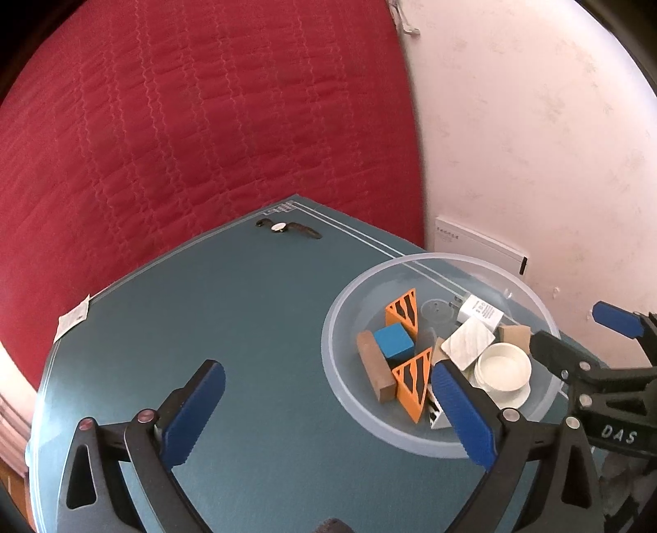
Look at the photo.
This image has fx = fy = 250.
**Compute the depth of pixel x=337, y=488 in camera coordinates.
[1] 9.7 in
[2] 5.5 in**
2

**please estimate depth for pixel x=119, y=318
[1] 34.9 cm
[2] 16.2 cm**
1

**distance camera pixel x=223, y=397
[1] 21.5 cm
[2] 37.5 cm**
1

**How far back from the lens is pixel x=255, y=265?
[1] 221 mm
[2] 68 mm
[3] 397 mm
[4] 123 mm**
3

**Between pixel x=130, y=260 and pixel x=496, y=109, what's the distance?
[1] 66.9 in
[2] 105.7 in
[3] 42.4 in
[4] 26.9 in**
3

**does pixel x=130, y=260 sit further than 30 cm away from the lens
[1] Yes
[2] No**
1

